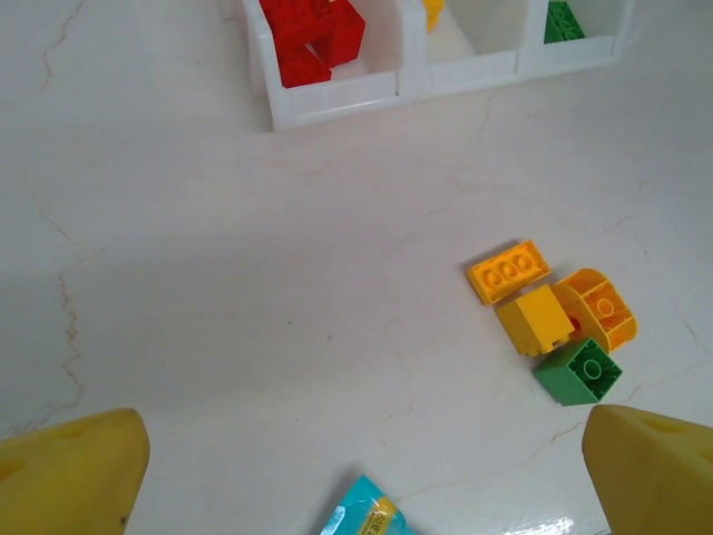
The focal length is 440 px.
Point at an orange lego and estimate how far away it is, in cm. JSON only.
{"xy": [516, 268], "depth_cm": 33.8}
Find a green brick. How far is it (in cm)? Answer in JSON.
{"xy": [577, 372], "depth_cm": 29.9}
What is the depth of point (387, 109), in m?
0.387
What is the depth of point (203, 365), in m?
0.283
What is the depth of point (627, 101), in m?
0.455
